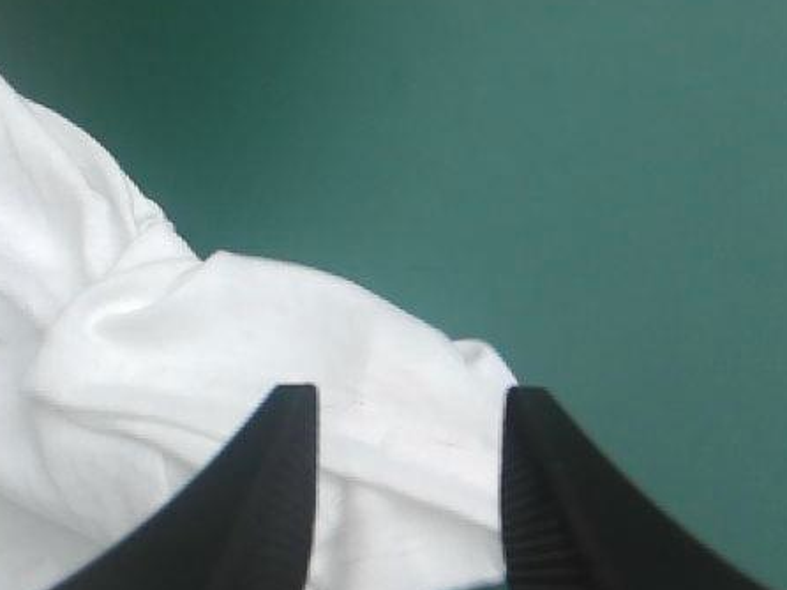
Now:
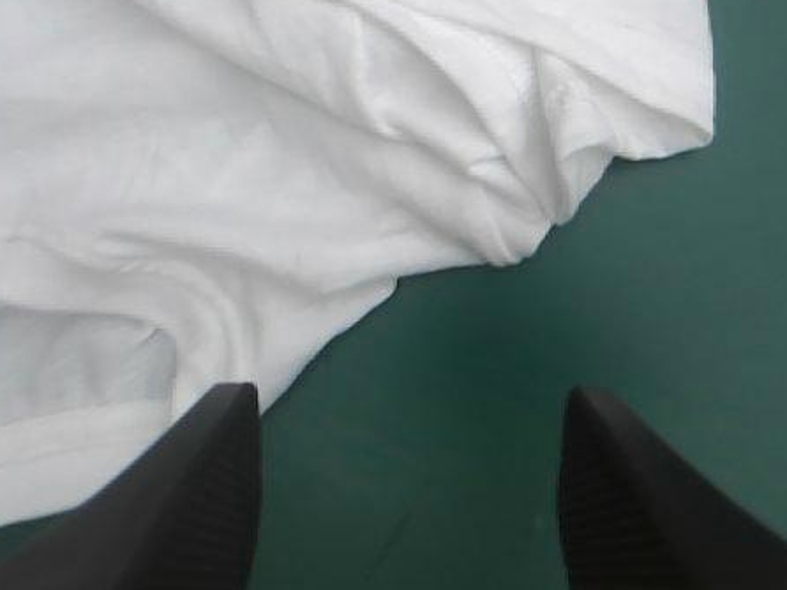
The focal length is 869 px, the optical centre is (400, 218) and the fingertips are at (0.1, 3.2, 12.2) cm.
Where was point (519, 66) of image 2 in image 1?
[333, 499]
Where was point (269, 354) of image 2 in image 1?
out of view
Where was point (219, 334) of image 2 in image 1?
out of view
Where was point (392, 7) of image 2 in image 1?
[196, 442]
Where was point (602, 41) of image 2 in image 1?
[421, 463]
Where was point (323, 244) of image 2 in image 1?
out of view
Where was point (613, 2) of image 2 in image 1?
[430, 420]
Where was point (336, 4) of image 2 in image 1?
[133, 442]
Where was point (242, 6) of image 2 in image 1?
[30, 444]
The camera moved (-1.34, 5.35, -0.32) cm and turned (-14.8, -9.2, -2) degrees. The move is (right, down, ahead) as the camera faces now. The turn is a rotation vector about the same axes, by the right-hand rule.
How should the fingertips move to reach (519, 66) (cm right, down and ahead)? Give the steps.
Match in image 1: (333, 499)
Lens distortion: small
Without the rotation = (333, 499) rotated by (14.8, 9.2, 2) degrees = (468, 265)
Disparity in y = 265 - 66 = 199 px
Pixels from centre = 265 - 218 = 47 px
Depth = (focal length * move down - pixels from centre * move ahead) / disparity = (869 * 5.35 - 47 * (-0.32)) / 199 = (4649.15 - (-15.04)) / 199 = 4664.19 / 199 = 23.4 cm
Right of the camera = (x - centre x) * depth / focal length = (519 - 400) * 23.4 / 869 = 3.2 cm
Down from the camera = (y - centre y) * depth / focal length = (66 - 218) * 23.4 / 869 = -4.1 cm
From the fingertips = (right, down, depth) - fingertips = (3.2, -4.1, 23.4) - (0.1, 3.2, 12.2) = (3.1, -7.3, 11.2) cm
Between the fingers? no
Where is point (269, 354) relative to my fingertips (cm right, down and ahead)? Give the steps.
Match in image 1: out of view, so can't triangulate
Depth ~ 25.0 cm
Right of the camera = (x - centre x) * depth / focal length = (269 - 400) * 25.0 / 869 = -3.8 cm
Down from the camera = (y - centre y) * depth / focal length = (354 - 218) * 25.0 / 869 = 3.9 cm
From the fingertips = (right, down, depth) - fingertips = (-3.8, 3.9, 25.0) - (0.1, 3.2, 12.2) = (-3.9, 0.7, 12.8) cm
Between the fingers? no
